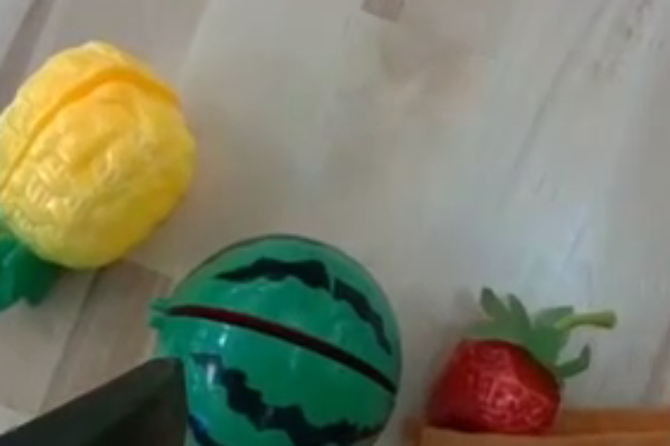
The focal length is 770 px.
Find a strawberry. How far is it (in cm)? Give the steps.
Pixel: (494, 394)
Edges: (466, 338), (559, 387)
Apparent size = √((559 − 466)² + (387 − 338)²) = 105 px
Physical size ≈ 2.7 cm
Distance = focal length × physical size / apparent size = 770 × 2.7 / 105 = 19.8 cm
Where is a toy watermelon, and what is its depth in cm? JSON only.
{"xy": [277, 323], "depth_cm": 17.4}
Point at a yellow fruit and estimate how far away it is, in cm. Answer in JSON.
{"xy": [91, 146], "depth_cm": 18.7}
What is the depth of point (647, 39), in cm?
23.4
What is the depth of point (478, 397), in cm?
20.0
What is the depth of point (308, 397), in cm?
17.2
